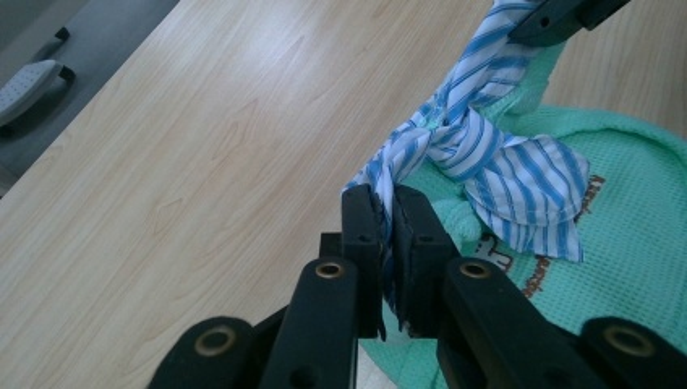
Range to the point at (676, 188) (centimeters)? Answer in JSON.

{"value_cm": 17.3}

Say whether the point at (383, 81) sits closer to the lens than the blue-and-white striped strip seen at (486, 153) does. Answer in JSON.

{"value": false}

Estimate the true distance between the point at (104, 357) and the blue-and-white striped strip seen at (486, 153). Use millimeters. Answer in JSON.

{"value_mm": 259}

